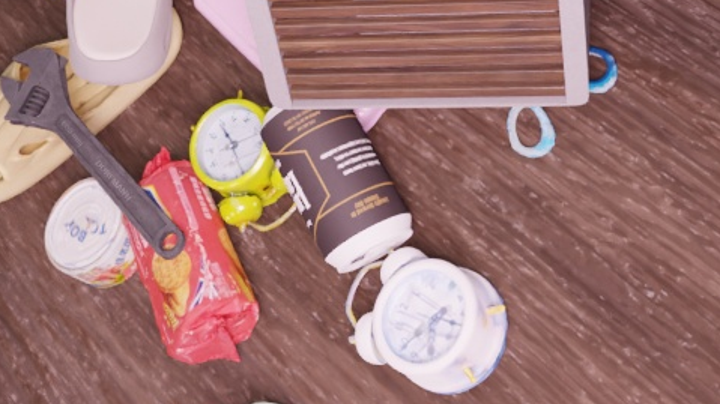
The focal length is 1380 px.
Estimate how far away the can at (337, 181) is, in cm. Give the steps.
Edge pixels: (284, 109), (367, 265)
True size ≈ 13.2 cm
Size in the image = √((367 - 284)² + (265 - 109)²) = 177 px
Depth = focal length × true size / size in the image = 1380 × 13.2 / 177 = 102.9 cm
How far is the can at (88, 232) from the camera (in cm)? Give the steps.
Edge pixels: (91, 178), (92, 286)
True size ≈ 9.1 cm
Size in the image = √((92 - 91)² + (286 - 178)²) = 108 px
Depth = focal length × true size / size in the image = 1380 × 9.1 / 108 = 116.3 cm
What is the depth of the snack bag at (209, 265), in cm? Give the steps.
Edge pixels: (153, 157), (235, 361)
True size ≈ 17.3 cm
Size in the image = √((235 - 153)² + (361 - 157)²) = 220 px
Depth = focal length × true size / size in the image = 1380 × 17.3 / 220 = 108.5 cm
